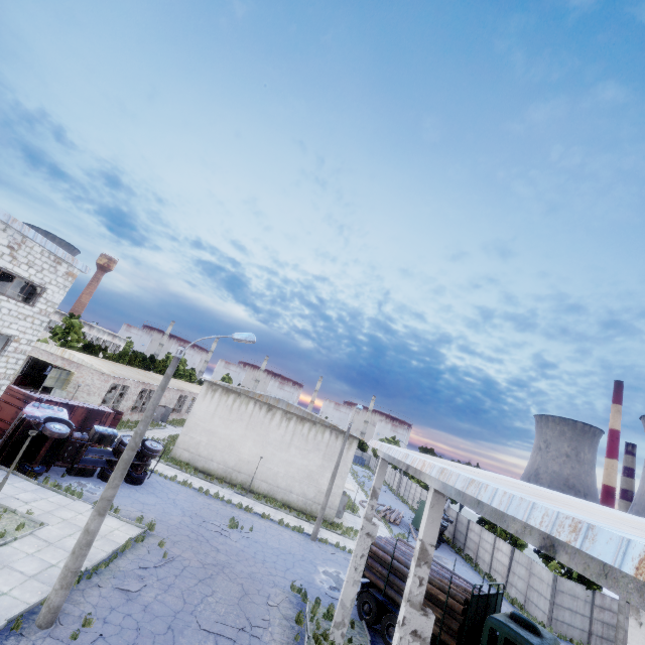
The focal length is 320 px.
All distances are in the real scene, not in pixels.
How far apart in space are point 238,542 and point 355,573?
853 cm

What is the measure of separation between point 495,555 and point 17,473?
130 feet

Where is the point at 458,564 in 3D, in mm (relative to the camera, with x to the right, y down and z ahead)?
(13503, 24144, 32125)

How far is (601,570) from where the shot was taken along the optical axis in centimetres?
355

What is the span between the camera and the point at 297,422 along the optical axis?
31656 mm

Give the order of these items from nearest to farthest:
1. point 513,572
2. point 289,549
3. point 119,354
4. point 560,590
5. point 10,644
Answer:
point 10,644, point 289,549, point 560,590, point 513,572, point 119,354

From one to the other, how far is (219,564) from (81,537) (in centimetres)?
852

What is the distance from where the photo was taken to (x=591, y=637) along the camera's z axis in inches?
938

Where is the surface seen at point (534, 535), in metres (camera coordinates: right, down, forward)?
(3.03, 3.05, 4.61)

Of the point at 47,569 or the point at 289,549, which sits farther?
the point at 289,549

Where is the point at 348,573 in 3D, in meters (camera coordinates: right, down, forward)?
(1.13, 11.06, 14.18)

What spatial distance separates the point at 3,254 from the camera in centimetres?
1313

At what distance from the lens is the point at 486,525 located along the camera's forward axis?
3534 centimetres

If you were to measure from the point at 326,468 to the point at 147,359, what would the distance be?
59.2 m

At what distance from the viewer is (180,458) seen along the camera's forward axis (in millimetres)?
30469

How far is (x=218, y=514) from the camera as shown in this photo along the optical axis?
872 inches

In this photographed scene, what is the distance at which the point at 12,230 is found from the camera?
518 inches

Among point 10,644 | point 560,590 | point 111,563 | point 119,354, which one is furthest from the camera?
point 119,354

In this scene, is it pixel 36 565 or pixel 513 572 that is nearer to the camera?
pixel 36 565

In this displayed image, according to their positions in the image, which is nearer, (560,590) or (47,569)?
(47,569)

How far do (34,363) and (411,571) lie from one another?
47.7 metres

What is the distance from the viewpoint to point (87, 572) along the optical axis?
40.4 ft

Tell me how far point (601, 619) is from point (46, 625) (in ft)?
115
